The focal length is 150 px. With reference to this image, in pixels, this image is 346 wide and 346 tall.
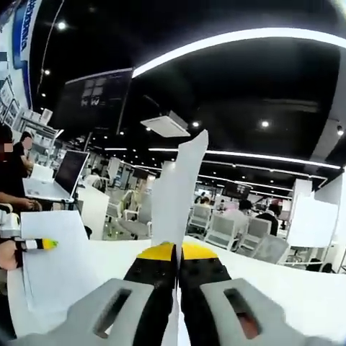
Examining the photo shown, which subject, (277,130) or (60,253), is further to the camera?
(277,130)

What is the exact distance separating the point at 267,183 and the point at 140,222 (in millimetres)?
4851

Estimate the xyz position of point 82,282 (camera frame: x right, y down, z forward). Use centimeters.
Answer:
(-24.3, 28.8, 26.9)

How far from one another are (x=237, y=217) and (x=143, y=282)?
2.468m

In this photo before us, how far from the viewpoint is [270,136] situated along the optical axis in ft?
9.438

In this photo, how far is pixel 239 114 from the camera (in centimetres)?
260.9

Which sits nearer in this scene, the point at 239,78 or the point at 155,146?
the point at 239,78

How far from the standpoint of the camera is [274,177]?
4830mm

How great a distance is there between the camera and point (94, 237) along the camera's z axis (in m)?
1.907

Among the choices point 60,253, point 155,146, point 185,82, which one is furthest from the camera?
point 155,146

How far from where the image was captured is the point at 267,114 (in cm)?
226.3

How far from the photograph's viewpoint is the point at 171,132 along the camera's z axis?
12.428 ft

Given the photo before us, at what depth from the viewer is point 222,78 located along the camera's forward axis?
190.6 cm

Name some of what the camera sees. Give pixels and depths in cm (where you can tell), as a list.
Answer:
- white table (292, 288)
- whiteboard (310, 220)
- laptop (61, 179): 72.0 cm

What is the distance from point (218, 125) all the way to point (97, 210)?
2.975m

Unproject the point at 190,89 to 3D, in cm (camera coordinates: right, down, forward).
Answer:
(30.4, -149.2, 238.3)

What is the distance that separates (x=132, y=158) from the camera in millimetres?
5739

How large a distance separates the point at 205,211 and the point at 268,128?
7.982 feet
